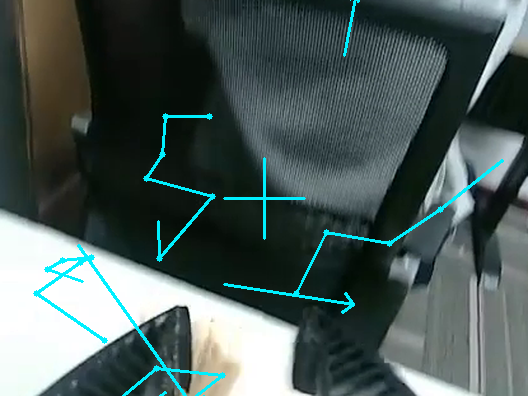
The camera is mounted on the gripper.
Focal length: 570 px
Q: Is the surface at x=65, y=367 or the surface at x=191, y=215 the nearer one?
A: surface at x=65, y=367
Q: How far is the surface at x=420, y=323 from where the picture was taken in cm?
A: 156.5
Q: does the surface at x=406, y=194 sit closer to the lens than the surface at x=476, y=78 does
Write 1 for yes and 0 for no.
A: 0
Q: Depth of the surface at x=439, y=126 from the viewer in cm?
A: 55.2
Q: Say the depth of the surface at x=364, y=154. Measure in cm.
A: 62.3
